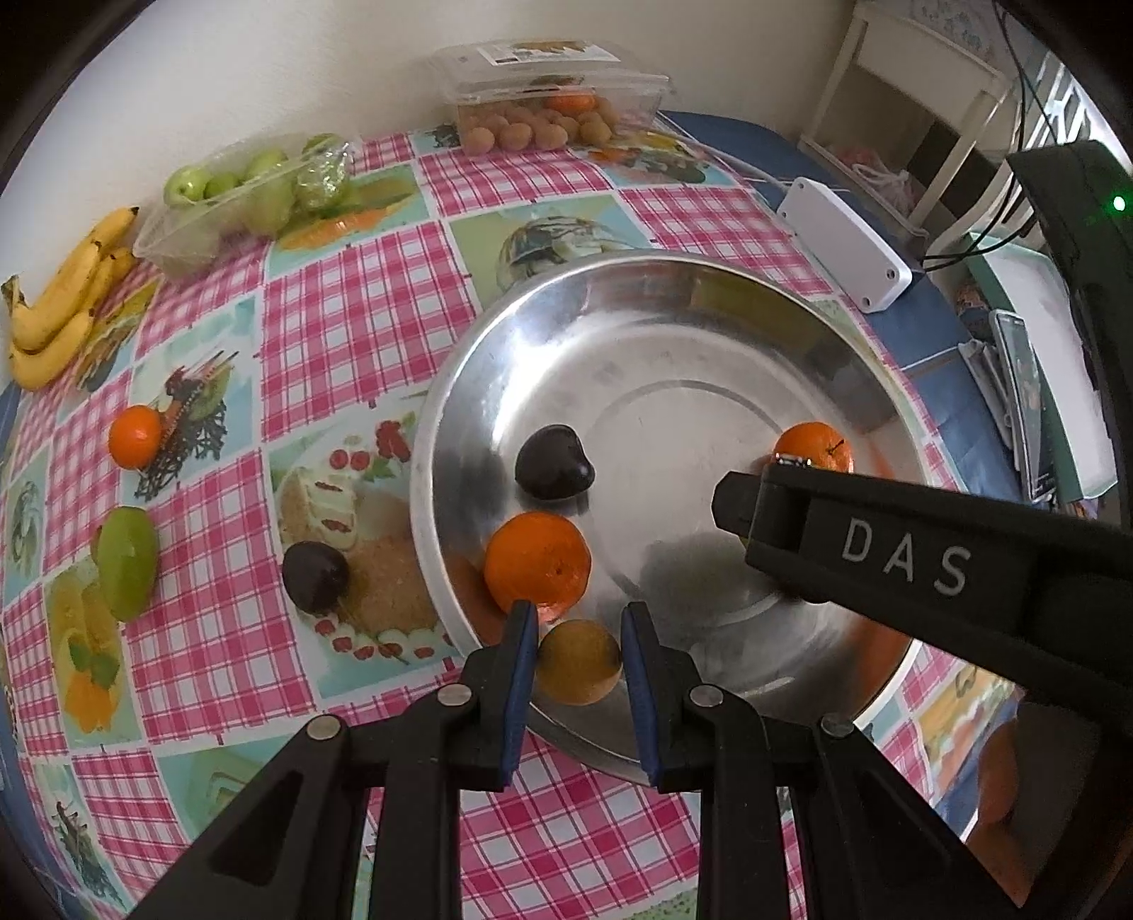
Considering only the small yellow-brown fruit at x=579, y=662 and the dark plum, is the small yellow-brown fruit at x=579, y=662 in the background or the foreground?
The foreground.
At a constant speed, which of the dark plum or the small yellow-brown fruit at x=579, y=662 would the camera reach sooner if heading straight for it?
The small yellow-brown fruit.
